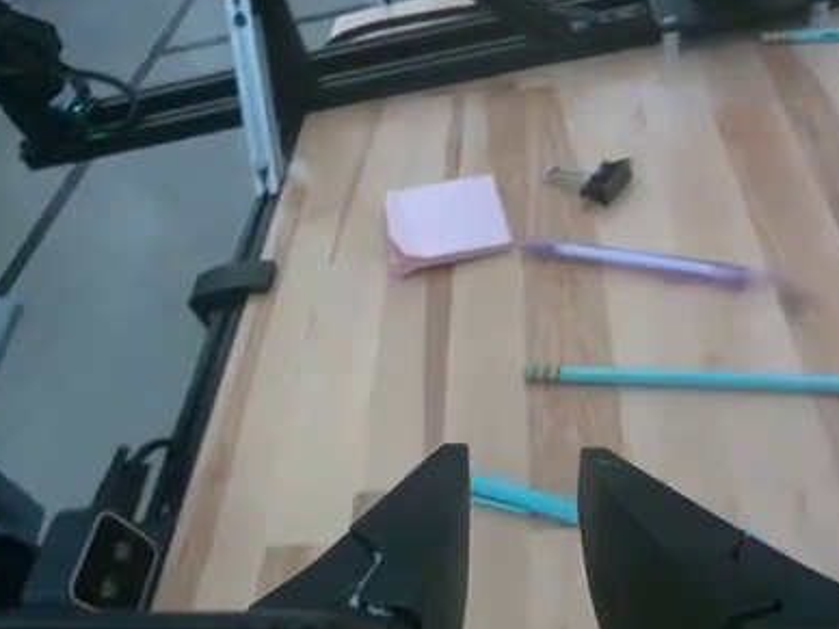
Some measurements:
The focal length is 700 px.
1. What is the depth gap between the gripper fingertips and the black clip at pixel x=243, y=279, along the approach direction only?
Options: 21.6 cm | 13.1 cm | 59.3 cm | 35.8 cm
35.8 cm
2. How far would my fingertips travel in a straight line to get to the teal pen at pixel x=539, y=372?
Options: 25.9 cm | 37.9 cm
25.9 cm
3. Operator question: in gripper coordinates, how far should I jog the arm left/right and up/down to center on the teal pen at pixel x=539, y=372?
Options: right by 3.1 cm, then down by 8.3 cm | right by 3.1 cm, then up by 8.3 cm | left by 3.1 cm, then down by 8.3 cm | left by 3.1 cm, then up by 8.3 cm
right by 3.1 cm, then down by 8.3 cm
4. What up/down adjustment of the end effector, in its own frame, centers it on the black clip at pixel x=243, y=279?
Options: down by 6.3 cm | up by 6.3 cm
down by 6.3 cm
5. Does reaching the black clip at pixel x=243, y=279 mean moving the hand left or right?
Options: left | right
left
